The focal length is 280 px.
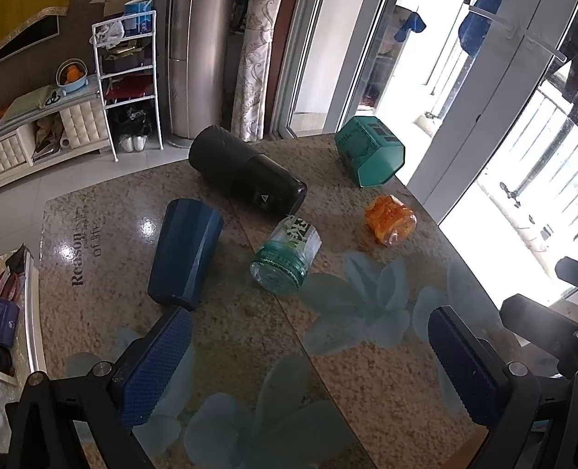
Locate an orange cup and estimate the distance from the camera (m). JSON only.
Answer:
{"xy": [388, 221], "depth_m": 0.378}

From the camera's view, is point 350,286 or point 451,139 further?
point 451,139

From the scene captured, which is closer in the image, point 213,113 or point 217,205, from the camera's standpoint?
point 217,205

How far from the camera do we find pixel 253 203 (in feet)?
1.267

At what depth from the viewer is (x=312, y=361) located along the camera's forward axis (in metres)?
0.304

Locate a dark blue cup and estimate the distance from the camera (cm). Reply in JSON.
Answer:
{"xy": [184, 255], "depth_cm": 29.4}

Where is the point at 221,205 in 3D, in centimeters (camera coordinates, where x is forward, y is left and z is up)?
(41.6, 10.2, 4.2)

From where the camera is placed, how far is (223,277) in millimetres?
350

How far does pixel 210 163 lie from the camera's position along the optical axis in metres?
0.386

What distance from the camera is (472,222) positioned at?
1616mm

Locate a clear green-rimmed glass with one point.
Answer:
(286,262)

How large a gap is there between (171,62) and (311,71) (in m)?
0.833

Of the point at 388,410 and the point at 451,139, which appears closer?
the point at 388,410

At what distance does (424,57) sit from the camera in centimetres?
170.0

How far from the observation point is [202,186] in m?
0.434

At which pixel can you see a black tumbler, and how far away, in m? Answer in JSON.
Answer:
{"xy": [247, 177], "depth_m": 0.373}

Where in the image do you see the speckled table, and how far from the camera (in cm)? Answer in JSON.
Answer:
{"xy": [367, 364], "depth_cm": 31.0}

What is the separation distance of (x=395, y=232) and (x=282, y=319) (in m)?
0.204

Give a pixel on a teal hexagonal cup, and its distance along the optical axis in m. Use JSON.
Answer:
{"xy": [369, 151], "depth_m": 0.426}

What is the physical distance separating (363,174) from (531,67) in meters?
0.523

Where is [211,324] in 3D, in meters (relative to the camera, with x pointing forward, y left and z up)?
(0.311, 0.091, -0.105)

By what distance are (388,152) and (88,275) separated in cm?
48.9

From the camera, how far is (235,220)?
15.91 inches
